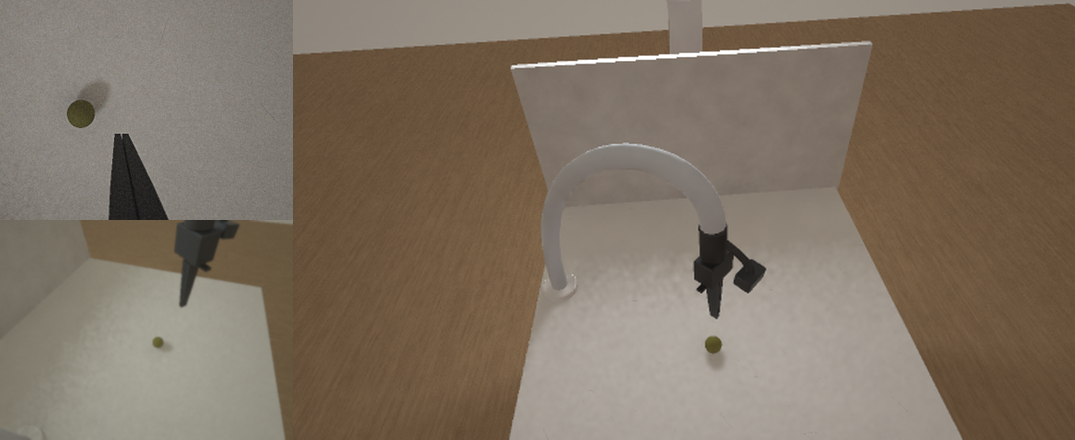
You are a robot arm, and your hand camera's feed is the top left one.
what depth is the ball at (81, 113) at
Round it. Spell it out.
Thirty-one centimetres

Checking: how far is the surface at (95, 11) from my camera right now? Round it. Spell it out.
Thirty-two centimetres

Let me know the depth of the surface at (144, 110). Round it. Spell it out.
Thirty-seven centimetres

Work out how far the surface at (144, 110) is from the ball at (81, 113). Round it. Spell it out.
Ten centimetres

